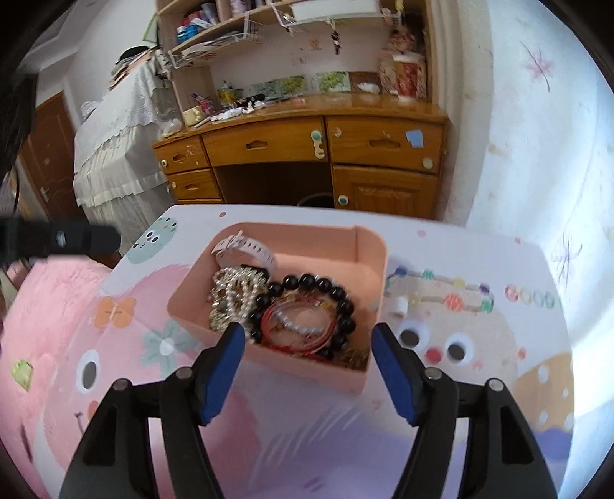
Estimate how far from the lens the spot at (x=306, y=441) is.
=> Approximately 13.6 cm
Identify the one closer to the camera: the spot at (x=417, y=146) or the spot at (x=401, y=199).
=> The spot at (x=417, y=146)
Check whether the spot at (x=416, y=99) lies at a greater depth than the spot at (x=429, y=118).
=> Yes
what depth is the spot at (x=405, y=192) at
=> Approximately 65.9 cm
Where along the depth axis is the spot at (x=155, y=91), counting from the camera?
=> Approximately 75.4 cm
